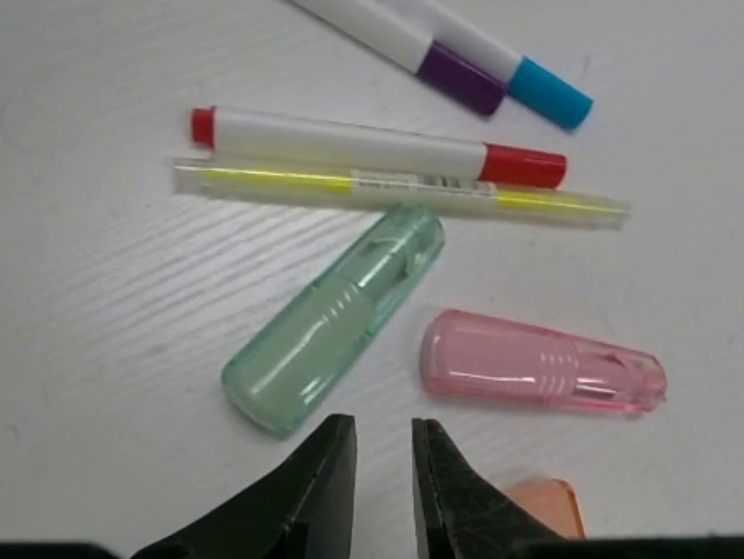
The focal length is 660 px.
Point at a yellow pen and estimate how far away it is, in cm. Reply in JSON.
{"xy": [222, 177], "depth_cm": 20.0}
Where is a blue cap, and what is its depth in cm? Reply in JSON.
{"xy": [537, 89], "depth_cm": 22.3}
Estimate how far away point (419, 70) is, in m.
0.218
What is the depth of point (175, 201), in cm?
19.7
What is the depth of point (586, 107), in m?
0.227
